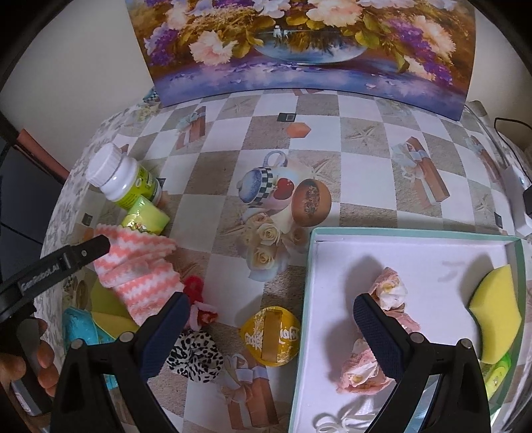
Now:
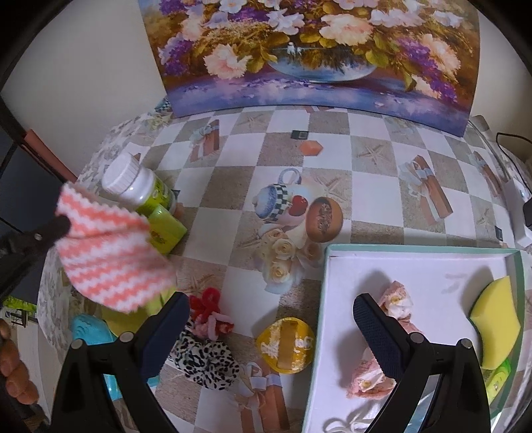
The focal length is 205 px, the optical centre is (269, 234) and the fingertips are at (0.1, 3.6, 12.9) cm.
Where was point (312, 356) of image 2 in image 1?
[298, 348]
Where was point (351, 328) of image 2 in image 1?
[340, 319]
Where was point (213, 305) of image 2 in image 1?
[195, 294]
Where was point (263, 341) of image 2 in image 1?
[247, 331]
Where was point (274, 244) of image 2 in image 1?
[259, 229]
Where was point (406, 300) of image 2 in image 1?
[399, 288]
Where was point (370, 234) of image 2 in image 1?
[360, 217]
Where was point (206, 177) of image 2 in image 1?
[191, 163]
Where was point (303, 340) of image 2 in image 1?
[288, 331]
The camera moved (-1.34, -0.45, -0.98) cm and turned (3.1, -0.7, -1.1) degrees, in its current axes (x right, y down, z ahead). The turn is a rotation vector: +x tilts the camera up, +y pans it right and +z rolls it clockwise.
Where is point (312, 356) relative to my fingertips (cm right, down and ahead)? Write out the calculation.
Match in image 1: (298, 348)
Lens distortion: too large to triangulate
Estimated depth ≈ 14.6 cm
Right of the camera ≈ 3.5 cm
Down from the camera ≈ 10.2 cm
From the fingertips = (right, down, depth) − fingertips = (3.5, 10.2, 14.6) − (0.1, 3.6, 12.9) = (3.4, 6.6, 1.7) cm
Between the fingers? no
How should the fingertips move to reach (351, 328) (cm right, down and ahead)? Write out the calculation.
Match in image 1: (340, 319)
Lens distortion: too large to triangulate
Estimated depth ≈ 16.1 cm
Right of the camera ≈ 7.4 cm
Down from the camera ≈ 8.5 cm
From the fingertips = (right, down, depth) − fingertips = (7.4, 8.5, 16.1) − (0.1, 3.6, 12.9) = (7.3, 4.9, 3.2) cm
Between the fingers? no
